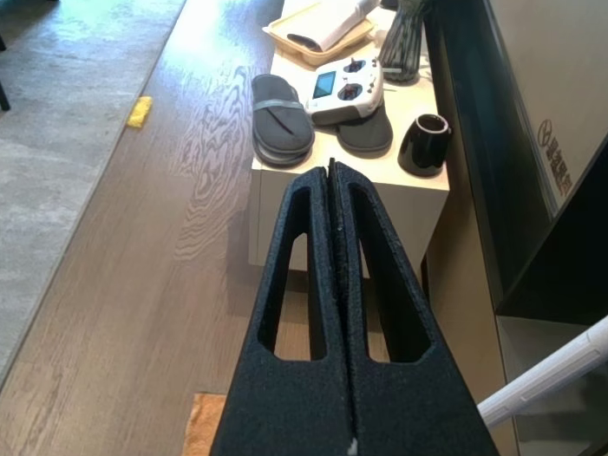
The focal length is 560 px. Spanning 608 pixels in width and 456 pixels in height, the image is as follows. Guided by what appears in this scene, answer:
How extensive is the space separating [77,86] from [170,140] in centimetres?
42.9

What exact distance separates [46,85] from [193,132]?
55.8 centimetres

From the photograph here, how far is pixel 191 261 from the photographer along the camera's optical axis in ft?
4.555

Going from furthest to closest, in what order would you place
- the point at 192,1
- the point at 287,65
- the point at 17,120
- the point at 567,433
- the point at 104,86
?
the point at 192,1 → the point at 104,86 → the point at 17,120 → the point at 287,65 → the point at 567,433

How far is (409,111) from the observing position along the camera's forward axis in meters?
1.224

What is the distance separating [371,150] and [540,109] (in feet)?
1.107

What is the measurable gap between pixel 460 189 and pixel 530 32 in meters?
0.364

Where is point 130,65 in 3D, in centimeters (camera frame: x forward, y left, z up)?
(192.0, 62.5, 57.9)

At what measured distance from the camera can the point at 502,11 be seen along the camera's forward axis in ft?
3.498

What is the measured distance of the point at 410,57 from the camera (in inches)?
49.88

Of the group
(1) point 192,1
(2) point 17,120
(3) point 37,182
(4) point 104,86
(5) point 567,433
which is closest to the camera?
(5) point 567,433

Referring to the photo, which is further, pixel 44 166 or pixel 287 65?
pixel 44 166

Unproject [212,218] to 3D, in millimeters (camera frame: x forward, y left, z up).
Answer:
(1494, 256, 28)

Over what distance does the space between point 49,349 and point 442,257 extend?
2.933 ft

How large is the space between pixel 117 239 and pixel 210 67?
0.831 m

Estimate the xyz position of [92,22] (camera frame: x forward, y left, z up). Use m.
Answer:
(2.087, 0.834, 0.801)

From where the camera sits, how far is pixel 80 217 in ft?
4.731

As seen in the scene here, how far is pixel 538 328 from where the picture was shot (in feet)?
2.947

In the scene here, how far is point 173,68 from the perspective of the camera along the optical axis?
6.353 feet

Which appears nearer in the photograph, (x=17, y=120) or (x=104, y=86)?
(x=17, y=120)

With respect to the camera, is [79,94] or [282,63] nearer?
[282,63]

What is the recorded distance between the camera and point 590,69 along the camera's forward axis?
2.406 feet

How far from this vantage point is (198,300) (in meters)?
1.317
